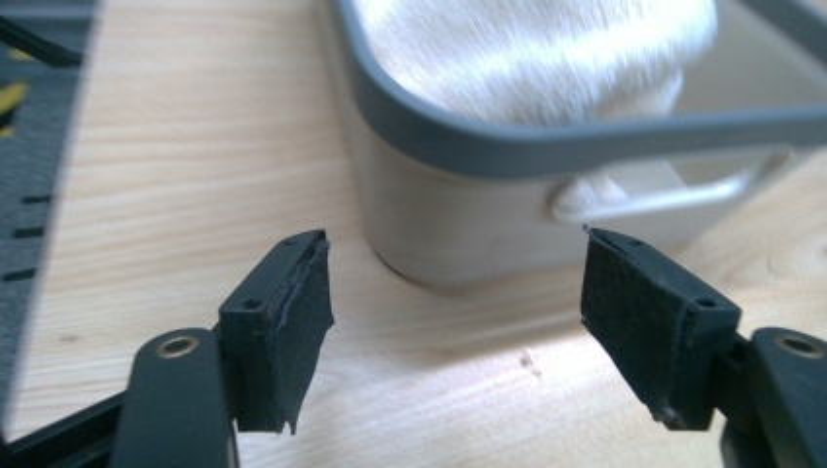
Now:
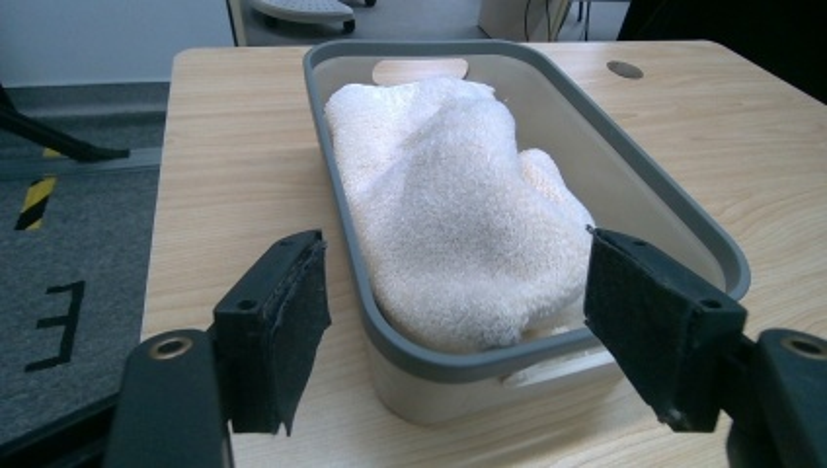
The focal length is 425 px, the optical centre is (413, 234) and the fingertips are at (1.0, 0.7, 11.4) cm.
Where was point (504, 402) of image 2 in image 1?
[538, 265]
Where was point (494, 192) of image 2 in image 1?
out of view
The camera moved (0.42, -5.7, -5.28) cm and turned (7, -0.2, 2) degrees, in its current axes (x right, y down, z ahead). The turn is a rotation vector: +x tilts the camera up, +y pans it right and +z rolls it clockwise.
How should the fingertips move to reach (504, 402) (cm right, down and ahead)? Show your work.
Same point in image 1: (538, 265)
Lens distortion: small
Corrected for the turn = (538, 265) rotated by (-7, 0.2, -2) degrees = (544, 313)
Disparity in y = 313 - 402 = -89 px
Pixels from centre = 313 - 234 = 79 px
Depth = (focal length · move down - pixels from centre · move ahead) / disparity = (425 · (-5.7) - 79 · (-5.28)) / (-89) = (-2422.5 - (-417.12)) / (-89) = -2005.38 / (-89) = 22.5 cm
Right of the camera = (x - centre x) · depth / focal length = (504 - 413) · 22.5 / 425 = 4.8 cm
Down from the camera = (y - centre y) · depth / focal length = (402 - 234) · 22.5 / 425 = 8.9 cm
From the fingertips = (right, down, depth) - fingertips = (4.8, 8.9, 22.5) - (1.0, 0.7, 11.4) = (3.8, 8.2, 11.1) cm
Would closing now pinch that exact spot? no
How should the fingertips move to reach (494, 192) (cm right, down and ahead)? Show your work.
Same point in image 1: out of view, so can't triangulate
Depth ≈ 18.1 cm
Right of the camera = (x - centre x) · depth / focal length = (494 - 413) · 18.1 / 425 = 3.4 cm
Down from the camera = (y - centre y) · depth / focal length = (192 - 234) · 18.1 / 425 = -1.8 cm
From the fingertips = (right, down, depth) - fingertips = (3.4, -1.8, 18.1) - (1.0, 0.7, 11.4) = (2.4, -2.5, 6.7) cm
Would closing now pinch that exact spot? no
